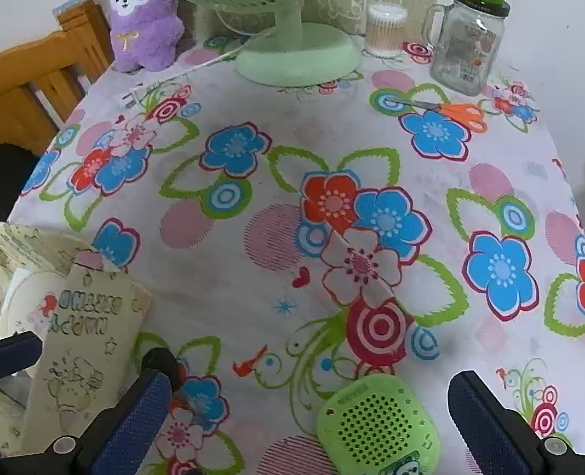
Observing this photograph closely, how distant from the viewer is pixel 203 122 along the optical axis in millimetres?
378

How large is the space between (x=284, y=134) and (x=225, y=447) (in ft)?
0.99

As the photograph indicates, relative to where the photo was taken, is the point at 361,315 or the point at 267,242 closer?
the point at 361,315

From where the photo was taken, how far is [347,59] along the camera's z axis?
0.41 metres

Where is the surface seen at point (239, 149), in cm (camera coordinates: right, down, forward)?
(-5.6, -9.5, 34.8)

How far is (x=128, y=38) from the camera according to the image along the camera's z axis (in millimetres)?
410

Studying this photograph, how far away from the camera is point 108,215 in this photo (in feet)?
1.05

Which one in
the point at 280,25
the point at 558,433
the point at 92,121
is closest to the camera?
the point at 558,433

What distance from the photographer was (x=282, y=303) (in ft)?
0.85

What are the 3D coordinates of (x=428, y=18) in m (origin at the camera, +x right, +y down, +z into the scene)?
(0.206, -0.357, 0.421)

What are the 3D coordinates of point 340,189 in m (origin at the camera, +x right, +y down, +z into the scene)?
(0.045, -0.045, 0.310)

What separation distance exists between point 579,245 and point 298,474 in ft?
1.14

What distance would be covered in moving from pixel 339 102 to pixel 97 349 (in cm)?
35.3

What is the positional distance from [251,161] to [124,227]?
0.475ft

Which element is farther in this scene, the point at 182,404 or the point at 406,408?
the point at 182,404

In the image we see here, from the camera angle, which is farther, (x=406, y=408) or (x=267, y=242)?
(x=267, y=242)

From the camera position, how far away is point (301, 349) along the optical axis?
23.9 centimetres

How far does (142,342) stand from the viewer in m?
0.25

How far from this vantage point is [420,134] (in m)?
0.34

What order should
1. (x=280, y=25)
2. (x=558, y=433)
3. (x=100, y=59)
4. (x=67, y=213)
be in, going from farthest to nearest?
(x=100, y=59) > (x=280, y=25) > (x=67, y=213) > (x=558, y=433)

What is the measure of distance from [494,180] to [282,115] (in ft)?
0.80

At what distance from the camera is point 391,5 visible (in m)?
0.38

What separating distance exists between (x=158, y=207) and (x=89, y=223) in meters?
0.09
